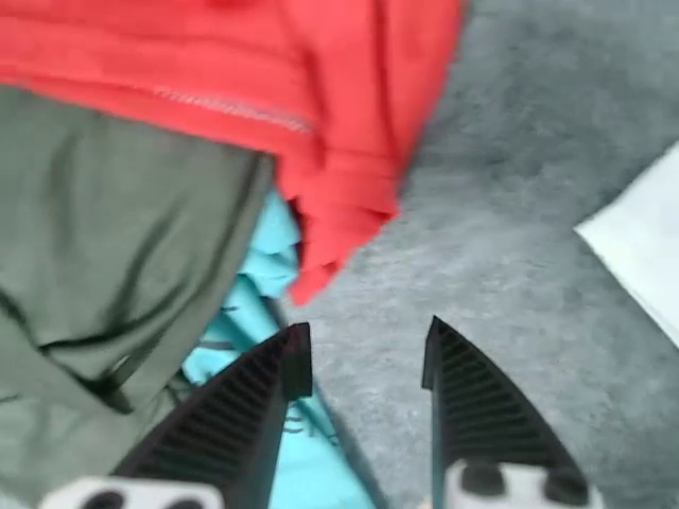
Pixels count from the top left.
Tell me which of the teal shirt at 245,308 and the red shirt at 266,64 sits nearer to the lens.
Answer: The closer one is the red shirt.
